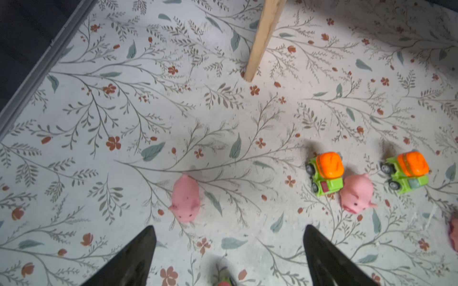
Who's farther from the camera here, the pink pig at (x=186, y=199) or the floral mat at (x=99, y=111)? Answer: the floral mat
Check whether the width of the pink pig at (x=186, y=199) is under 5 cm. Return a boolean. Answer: true
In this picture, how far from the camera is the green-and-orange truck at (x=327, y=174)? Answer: 19.3 cm
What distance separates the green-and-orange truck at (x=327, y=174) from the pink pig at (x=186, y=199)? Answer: 16.7 cm
